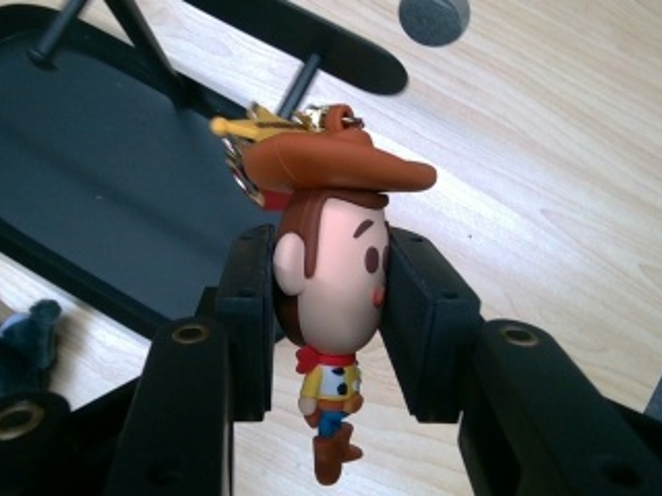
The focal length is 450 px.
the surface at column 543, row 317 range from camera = 317 mm.
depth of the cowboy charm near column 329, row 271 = 90 mm.
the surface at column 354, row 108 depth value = 313 mm.
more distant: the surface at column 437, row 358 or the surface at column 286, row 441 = The surface at column 286, row 441.
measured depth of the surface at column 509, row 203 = 319 mm.
